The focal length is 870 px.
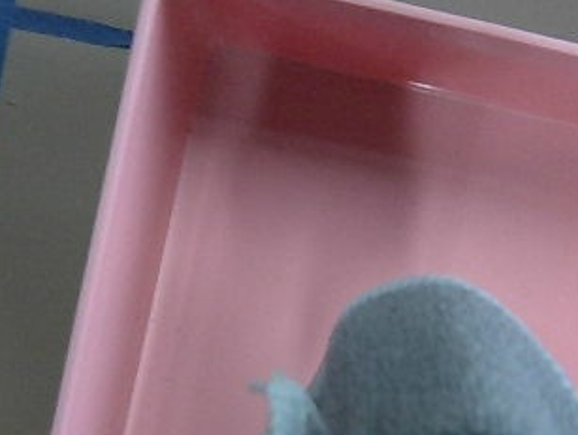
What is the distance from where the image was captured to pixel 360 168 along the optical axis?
398mm

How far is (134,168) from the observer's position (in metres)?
0.32

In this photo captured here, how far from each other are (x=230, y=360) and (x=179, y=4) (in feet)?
0.54

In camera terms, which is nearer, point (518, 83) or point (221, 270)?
point (518, 83)

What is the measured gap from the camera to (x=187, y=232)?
39.8 cm

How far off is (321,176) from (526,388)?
0.820ft

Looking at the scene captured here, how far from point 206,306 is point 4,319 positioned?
91mm

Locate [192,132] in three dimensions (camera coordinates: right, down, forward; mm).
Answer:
(-43, -38, 396)

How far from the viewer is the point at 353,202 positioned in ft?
1.31

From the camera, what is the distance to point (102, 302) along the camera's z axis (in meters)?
0.31

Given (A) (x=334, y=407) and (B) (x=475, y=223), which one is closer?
(A) (x=334, y=407)

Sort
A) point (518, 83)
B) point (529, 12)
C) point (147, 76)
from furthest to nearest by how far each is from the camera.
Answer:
point (529, 12)
point (518, 83)
point (147, 76)

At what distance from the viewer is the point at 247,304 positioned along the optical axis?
0.40 meters

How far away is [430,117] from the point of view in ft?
1.30

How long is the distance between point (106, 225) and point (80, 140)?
0.11 m

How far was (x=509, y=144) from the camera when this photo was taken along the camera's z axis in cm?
39.8

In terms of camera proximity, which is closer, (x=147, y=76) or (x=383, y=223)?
(x=147, y=76)

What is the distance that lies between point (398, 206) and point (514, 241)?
0.06 metres

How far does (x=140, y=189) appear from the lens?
32.8cm

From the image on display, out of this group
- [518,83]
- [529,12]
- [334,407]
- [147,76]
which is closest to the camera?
[334,407]

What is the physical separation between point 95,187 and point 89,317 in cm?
11.2

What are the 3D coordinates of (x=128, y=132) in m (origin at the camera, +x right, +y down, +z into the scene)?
(-0.053, -0.028, 0.295)

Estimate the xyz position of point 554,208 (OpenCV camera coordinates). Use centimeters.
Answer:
(12.4, -0.4, 39.9)
